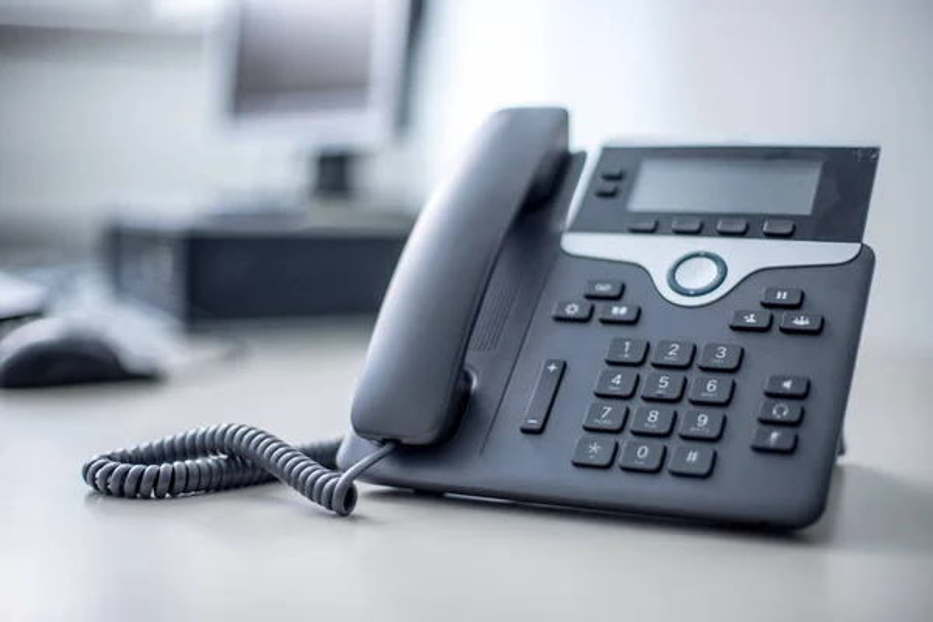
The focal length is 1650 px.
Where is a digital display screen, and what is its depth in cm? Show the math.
Location: (725, 185)
Endpoints: (635, 185), (818, 184)
Size in pixels = sqrt((818 - 635)**2 + (185 - 184)**2) = 183 px
Physical size ~ 8.6 cm
Depth = focal length * physical size / size in pixels = 1650 * 8.6 / 183 = 77.5 cm
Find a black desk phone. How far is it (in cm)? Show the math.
Location: (594, 339)
Endpoints: (84, 476), (868, 265)
Size in pixels = sqrt((868 - 84)**2 + (476 - 265)**2) = 812 px
Physical size ~ 36.0 cm
Depth = focal length * physical size / size in pixels = 1650 * 36.0 / 812 = 73.2 cm
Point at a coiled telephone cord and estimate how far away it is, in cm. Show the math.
Location: (230, 467)
Endpoints: (84, 467), (383, 457)
Size in pixels = sqrt((383 - 84)**2 + (467 - 457)**2) = 299 px
Physical size ~ 13.5 cm
Depth = focal length * physical size / size in pixels = 1650 * 13.5 / 299 = 74.5 cm
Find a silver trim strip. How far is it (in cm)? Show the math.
Location: (725, 248)
Endpoints: (560, 244), (852, 257)
Size in pixels = sqrt((852 - 560)**2 + (257 - 244)**2) = 292 px
Physical size ~ 13.3 cm
Depth = focal length * physical size / size in pixels = 1650 * 13.3 / 292 = 75.2 cm
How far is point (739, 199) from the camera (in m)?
0.771
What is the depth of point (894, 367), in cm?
106.7
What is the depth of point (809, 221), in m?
0.745
